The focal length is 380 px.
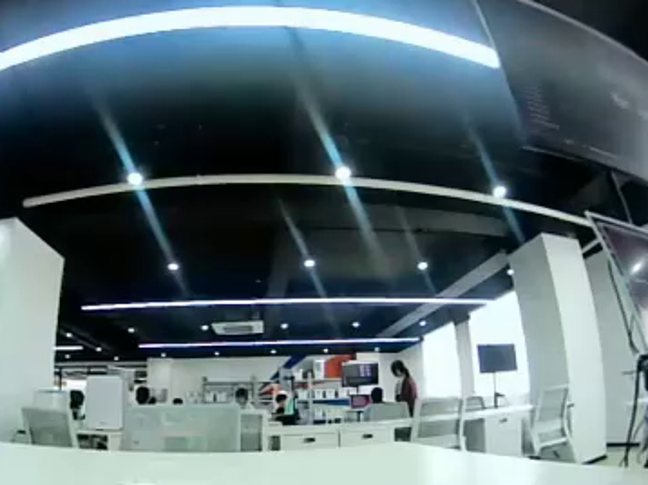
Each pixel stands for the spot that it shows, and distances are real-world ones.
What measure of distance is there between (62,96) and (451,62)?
274.4 centimetres

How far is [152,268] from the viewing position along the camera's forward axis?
4675 mm

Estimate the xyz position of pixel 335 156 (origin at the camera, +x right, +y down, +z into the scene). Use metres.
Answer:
(0.124, -0.770, 3.354)

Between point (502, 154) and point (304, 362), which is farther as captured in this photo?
point (304, 362)

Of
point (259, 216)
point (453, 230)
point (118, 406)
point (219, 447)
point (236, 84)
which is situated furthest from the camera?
point (453, 230)

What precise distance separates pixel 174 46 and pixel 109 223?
228.4 centimetres

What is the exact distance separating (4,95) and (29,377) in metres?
2.44

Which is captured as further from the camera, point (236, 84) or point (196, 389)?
point (196, 389)

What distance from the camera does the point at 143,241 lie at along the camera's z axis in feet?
13.58

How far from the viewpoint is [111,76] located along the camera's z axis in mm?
2182

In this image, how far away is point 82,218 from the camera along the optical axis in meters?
3.43

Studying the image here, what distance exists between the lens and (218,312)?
209.38 inches

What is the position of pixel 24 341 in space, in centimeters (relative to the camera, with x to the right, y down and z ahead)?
(-255.9, 72.1, 246.0)

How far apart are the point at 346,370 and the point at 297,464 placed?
4.72 meters

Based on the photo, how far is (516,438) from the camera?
8.367ft

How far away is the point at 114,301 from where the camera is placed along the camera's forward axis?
5.03 m

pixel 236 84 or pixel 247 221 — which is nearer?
pixel 236 84

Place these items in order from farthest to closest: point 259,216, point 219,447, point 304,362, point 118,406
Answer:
1. point 304,362
2. point 259,216
3. point 118,406
4. point 219,447

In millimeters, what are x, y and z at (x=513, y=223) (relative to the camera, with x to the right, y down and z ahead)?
(2379, -365, 4398)

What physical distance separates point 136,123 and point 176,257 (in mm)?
2275

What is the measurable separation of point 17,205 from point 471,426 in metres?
4.42

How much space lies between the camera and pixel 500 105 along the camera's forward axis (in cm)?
278.9

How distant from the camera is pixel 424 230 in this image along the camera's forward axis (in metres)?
4.59
